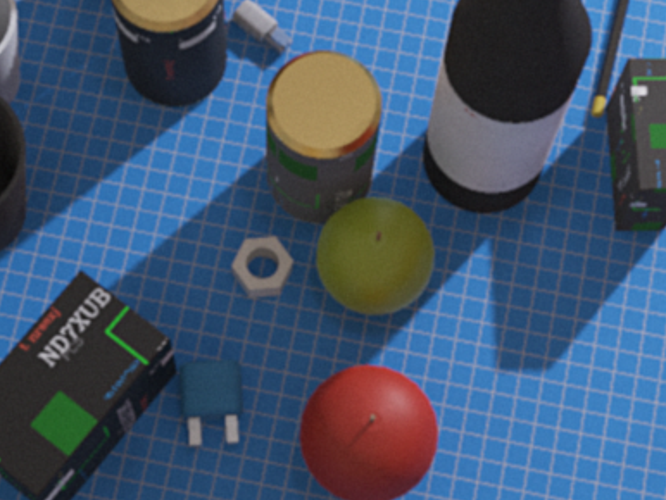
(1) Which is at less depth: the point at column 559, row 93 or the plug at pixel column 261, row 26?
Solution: point at column 559, row 93
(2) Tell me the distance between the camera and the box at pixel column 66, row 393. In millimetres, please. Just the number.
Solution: 992
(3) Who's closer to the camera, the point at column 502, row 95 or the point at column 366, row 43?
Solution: point at column 502, row 95
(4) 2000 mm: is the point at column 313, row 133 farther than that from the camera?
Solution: no
